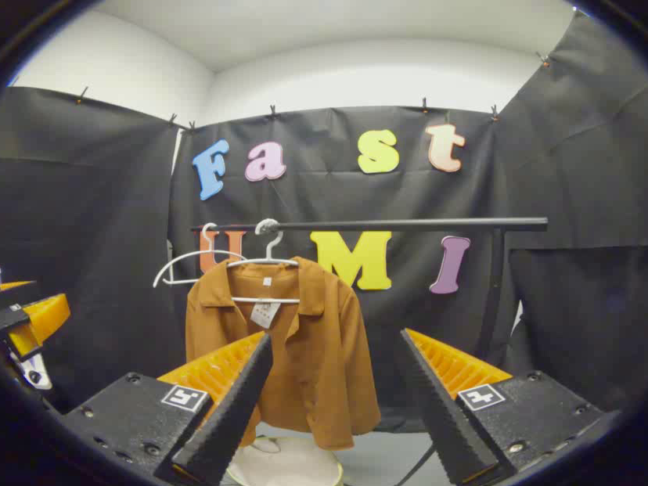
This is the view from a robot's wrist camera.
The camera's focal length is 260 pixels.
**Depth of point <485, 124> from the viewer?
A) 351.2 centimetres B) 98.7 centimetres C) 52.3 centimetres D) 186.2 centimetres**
B) 98.7 centimetres

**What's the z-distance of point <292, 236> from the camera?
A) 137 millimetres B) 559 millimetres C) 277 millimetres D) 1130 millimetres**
D) 1130 millimetres

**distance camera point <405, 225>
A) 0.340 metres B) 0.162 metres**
A) 0.340 metres

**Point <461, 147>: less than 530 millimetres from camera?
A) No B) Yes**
A) No

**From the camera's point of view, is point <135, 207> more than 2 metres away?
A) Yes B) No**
B) No

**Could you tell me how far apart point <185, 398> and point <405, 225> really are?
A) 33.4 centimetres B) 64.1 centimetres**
A) 33.4 centimetres

